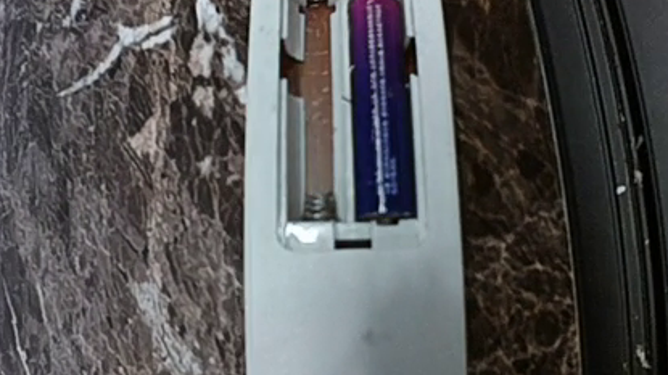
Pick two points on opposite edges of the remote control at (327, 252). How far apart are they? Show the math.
Physical size ≈ 3.5 cm
Opposite edges: (245, 254), (460, 249)
Size in pixels = √((460 − 245)² + (254 − 249)²) = 215 px
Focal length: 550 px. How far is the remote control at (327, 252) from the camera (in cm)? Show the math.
Depth = focal length × physical size / size in pixels = 550 × 3.5 / 215 = 9.0 cm
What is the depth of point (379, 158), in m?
0.091
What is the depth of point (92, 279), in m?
0.188
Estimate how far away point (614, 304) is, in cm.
10.5
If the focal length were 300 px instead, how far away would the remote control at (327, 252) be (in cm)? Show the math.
Depth = focal length × physical size / size in pixels = 300 × 3.5 / 215 = 4.9 cm
